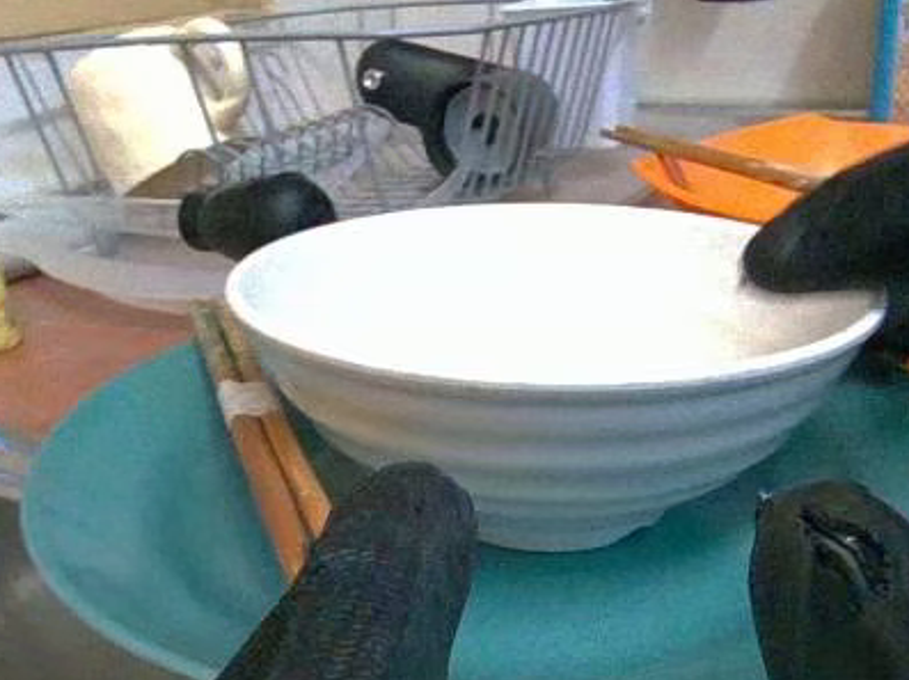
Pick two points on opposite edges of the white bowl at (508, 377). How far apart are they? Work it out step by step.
Actual span ≈ 12.1 cm
Edges: (275, 377), (834, 377)
Span in pixels = 834 − 275 = 559 px
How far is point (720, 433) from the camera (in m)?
0.187
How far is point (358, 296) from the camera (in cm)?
28.0
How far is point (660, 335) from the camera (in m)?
0.281
